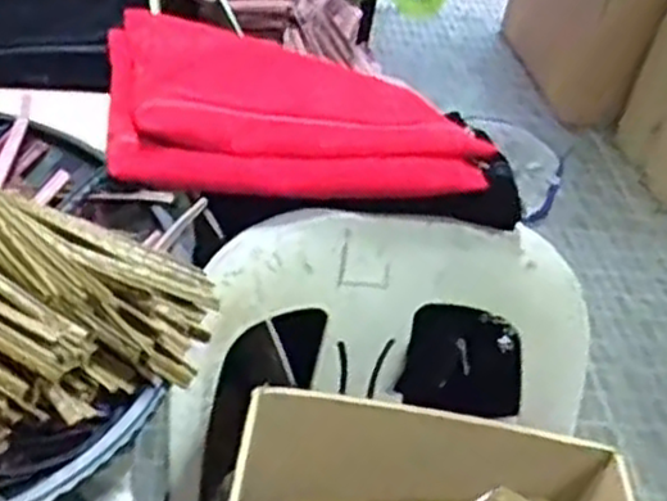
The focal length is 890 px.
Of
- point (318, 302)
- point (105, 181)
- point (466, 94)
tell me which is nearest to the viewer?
point (105, 181)

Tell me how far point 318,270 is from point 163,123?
0.186 m

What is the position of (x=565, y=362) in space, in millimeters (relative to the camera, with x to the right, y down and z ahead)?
(220, 107, 876)

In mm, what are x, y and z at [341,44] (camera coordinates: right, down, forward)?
(12, -304, 1311)

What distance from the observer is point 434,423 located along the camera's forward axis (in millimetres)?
825

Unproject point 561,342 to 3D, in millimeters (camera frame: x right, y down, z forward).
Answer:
(213, 86, 862)

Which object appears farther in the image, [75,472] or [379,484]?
[379,484]

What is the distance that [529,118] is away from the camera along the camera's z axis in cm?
244.4

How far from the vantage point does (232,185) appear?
725 millimetres

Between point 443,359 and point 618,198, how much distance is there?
147.1 centimetres

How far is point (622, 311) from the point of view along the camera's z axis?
1.910 meters

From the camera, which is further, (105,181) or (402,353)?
(402,353)

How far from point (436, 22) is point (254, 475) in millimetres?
2164

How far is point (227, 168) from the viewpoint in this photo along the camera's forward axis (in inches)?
28.42

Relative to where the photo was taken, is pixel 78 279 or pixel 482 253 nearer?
pixel 78 279

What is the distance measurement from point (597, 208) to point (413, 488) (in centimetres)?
142.9

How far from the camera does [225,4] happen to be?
1.138 m

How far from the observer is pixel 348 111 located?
0.842 m

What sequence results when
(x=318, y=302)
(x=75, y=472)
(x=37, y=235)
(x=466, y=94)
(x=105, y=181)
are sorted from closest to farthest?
(x=75, y=472), (x=37, y=235), (x=105, y=181), (x=318, y=302), (x=466, y=94)

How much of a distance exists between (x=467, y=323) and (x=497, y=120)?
170.7cm

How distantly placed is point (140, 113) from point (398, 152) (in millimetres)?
223

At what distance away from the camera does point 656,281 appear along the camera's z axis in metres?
1.982

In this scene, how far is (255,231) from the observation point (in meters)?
0.741
